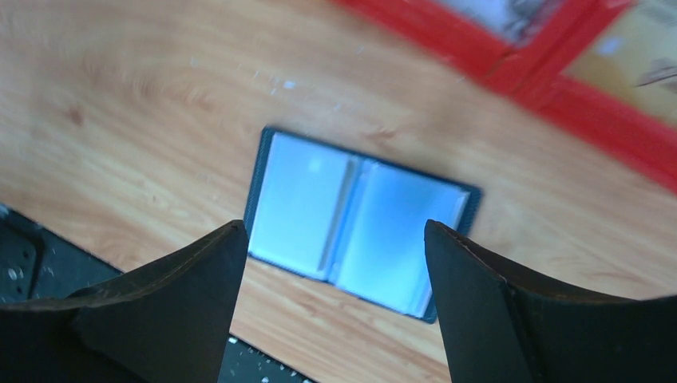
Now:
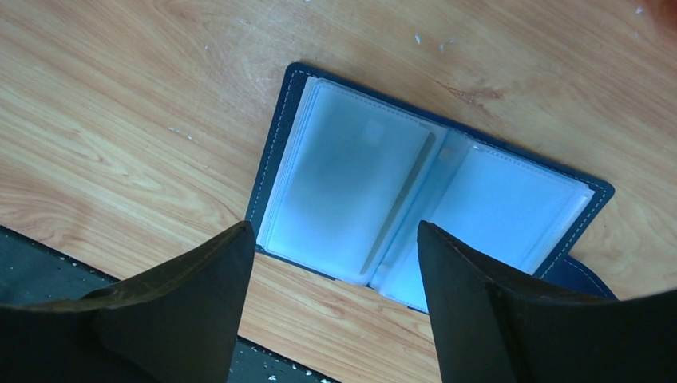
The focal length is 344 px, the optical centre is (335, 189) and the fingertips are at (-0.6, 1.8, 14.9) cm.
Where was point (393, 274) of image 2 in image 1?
[343, 270]
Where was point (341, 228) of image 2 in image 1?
[302, 234]
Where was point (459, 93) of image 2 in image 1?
[367, 136]
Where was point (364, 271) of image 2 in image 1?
[321, 268]
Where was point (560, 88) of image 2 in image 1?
[429, 127]
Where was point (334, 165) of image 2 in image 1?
[294, 188]
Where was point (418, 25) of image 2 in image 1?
[337, 99]
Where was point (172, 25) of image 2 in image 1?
[201, 113]
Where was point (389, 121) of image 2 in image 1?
[324, 156]
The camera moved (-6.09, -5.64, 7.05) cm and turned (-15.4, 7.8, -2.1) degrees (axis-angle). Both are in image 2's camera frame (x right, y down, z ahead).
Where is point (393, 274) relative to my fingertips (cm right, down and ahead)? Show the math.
In image 1: (343, 270)
Lens distortion: small
Corrected for the turn = (343, 270) rotated by (15.4, -7.8, 2.1) degrees = (295, 176)
Parallax in x = 295 - 393 = -98 px
Pixels from centre = 295 - 335 = -40 px
Depth = (focal length * move right - pixels from centre * move ahead) / parallax = (344 * (-6.09) - (-40) * 7.05) / (-98) = (-2094.96 - (-282)) / (-98) = -1812.96 / (-98) = 18.5 cm
Right of the camera = (x - centre x) * depth / focal length = (393 - 335) * 18.5 / 344 = 3.1 cm
Down from the camera = (y - centre y) * depth / focal length = (274 - 189) * 18.5 / 344 = 4.6 cm
Offset = (right, down, depth) - fingertips = (3.1, 4.6, 18.5) - (-0.6, 1.8, 14.9) = (3.7, 2.8, 3.6) cm
Between the fingers? no
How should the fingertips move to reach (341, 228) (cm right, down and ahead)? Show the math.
In image 1: (302, 234)
Lens distortion: small
Corrected for the turn = (302, 234) rotated by (15.4, -7.8, 2.1) degrees = (253, 139)
Parallax in y = 139 - 228 = -89 px
Pixels from centre = 139 - 189 = -50 px
Depth = (focal length * move down - pixels from centre * move ahead) / parallax = (344 * (-5.64) - (-50) * 7.05) / (-89) = (-1940.16 - (-352.5)) / (-89) = -1587.66 / (-89) = 17.8 cm
Right of the camera = (x - centre x) * depth / focal length = (341 - 335) * 17.8 / 344 = 0.3 cm
Down from the camera = (y - centre y) * depth / focal length = (228 - 189) * 17.8 / 344 = 2.0 cm
Offset = (right, down, depth) - fingertips = (0.3, 2.0, 17.8) - (-0.6, 1.8, 14.9) = (0.9, 0.2, 2.9) cm
Between the fingers? no
